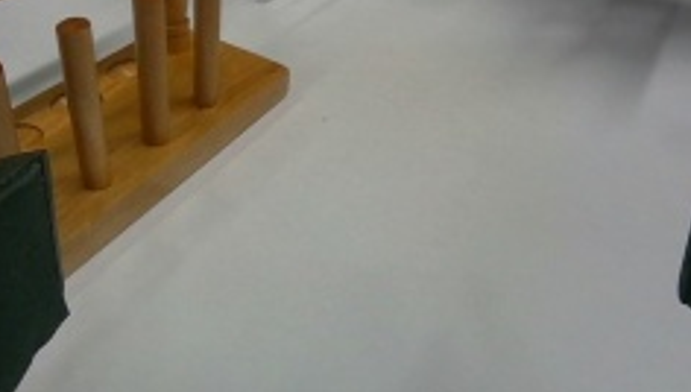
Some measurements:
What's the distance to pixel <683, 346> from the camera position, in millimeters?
I'd say 208 mm.
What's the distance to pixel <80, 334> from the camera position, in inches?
7 in from the camera.
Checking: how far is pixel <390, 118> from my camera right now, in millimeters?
It's 282 mm away.
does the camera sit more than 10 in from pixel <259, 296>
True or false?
False.
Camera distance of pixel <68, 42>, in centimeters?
Somewhere near 17 cm.
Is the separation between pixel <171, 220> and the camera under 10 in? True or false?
True.
